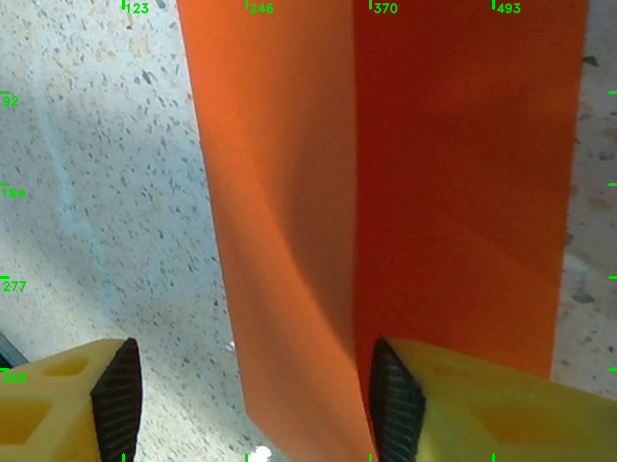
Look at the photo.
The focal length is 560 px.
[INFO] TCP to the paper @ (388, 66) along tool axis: 0.029 m
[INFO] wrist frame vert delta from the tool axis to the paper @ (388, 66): up: 0.042 m
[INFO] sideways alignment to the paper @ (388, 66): right: 0.024 m
